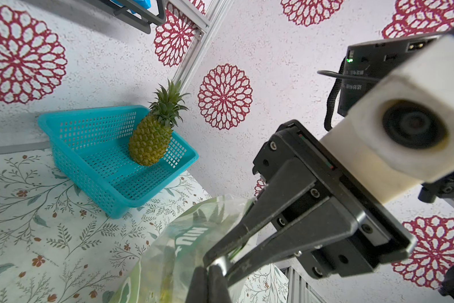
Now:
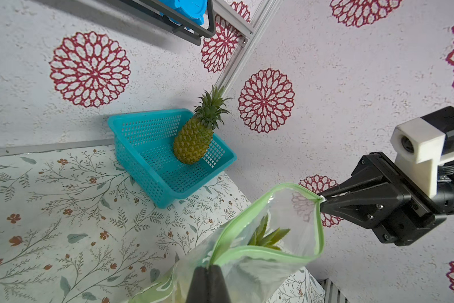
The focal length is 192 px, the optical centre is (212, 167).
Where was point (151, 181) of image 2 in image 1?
[99, 189]
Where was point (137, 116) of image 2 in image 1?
[80, 113]
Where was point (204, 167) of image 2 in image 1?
[165, 168]
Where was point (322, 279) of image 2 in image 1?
[285, 268]
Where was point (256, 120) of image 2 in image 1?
[217, 117]
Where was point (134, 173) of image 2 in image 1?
[79, 181]
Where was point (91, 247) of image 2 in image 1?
[20, 279]
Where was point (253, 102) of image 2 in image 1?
[213, 98]
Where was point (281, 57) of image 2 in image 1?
[237, 53]
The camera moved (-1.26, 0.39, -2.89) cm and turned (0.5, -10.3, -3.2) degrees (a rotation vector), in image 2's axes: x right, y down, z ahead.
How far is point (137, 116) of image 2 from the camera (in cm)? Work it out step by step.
Same point in image 1: (80, 113)
Lens distortion: small
Without the rotation = (80, 113) rotated by (-0.5, 10.3, 3.2) degrees = (129, 114)
Disparity in x = 129 - 137 = -8 px, too small to triangulate
Depth by eye ≈ 53.8 cm
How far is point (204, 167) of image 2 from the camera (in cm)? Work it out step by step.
Same point in image 1: (165, 168)
Lens distortion: small
Without the rotation = (165, 168) rotated by (-0.5, 10.3, 3.2) degrees = (200, 168)
Disparity in x = 200 - 204 = -4 px, too small to triangulate
Depth by eye ≈ 72.8 cm
